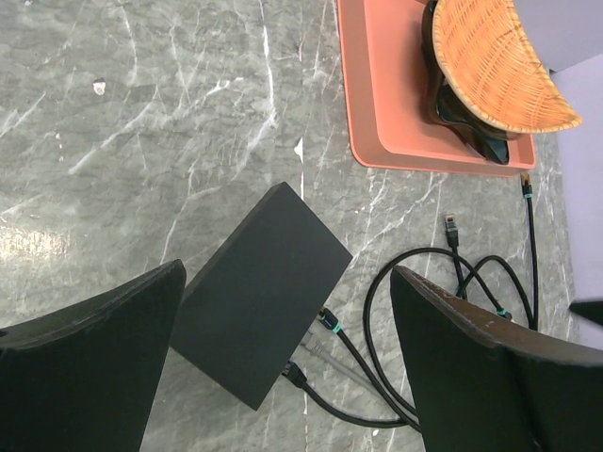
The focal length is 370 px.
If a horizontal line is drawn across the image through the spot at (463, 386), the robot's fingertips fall above it.
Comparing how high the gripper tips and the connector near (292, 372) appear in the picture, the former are higher.
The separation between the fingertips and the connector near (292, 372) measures 19.3 centimetres.
